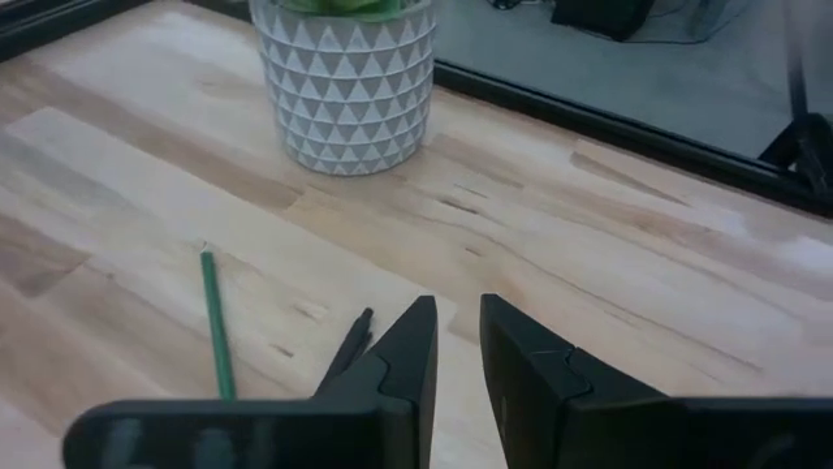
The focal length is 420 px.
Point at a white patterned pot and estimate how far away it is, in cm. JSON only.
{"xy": [348, 67], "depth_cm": 27.2}
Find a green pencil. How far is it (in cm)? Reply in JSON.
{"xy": [206, 258], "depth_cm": 28.7}
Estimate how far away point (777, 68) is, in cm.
232.1
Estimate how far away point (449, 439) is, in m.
0.23
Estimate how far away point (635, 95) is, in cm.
208.5
